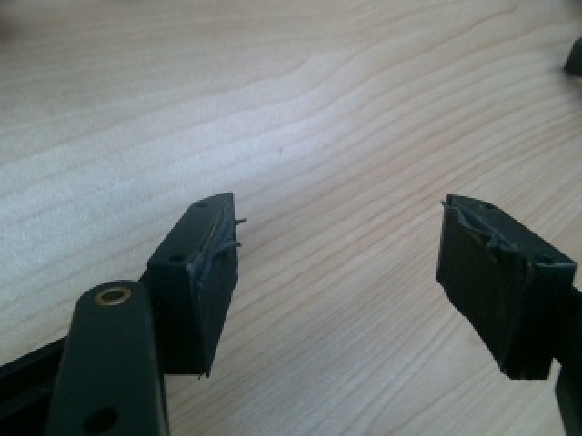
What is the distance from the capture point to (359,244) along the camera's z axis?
0.14 meters

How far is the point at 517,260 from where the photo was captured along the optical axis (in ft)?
0.23

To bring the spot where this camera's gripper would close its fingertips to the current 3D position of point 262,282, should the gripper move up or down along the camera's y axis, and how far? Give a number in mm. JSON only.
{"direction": "down", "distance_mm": 19}

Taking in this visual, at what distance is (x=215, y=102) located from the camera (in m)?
0.14

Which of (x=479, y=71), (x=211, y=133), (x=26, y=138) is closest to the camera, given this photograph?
(x=26, y=138)

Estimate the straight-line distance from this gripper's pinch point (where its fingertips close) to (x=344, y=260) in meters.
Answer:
0.03

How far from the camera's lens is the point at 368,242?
0.15 meters

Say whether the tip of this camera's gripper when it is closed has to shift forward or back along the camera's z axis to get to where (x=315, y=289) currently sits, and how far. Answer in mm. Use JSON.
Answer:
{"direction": "forward", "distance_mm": 23}

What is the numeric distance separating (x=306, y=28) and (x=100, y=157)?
96 mm

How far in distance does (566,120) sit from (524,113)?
0.04 meters

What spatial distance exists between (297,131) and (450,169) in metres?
0.07

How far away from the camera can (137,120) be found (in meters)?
0.12

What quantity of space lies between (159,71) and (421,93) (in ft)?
0.37

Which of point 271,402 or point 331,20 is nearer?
point 271,402

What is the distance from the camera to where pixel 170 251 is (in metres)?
0.07

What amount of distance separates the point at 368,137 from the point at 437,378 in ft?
0.32

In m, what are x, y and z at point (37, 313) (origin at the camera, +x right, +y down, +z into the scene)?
(-0.065, 0.025, 0.102)

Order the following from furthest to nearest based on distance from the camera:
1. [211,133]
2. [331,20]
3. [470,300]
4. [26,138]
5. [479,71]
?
[479,71], [331,20], [211,133], [26,138], [470,300]

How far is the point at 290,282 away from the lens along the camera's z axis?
13.1cm

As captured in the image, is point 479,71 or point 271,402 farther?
point 479,71

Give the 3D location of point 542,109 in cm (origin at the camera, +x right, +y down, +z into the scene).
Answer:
(13.9, -6.0, 21.3)

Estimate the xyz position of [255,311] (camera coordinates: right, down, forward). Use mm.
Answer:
(-11, 29, 124)

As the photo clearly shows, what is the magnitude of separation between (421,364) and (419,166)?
79 millimetres

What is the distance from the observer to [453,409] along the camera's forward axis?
14.5 centimetres

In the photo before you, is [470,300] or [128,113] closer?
[470,300]

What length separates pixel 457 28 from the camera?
199mm

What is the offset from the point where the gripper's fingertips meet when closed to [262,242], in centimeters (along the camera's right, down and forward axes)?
(-2.2, 0.6, 1.9)
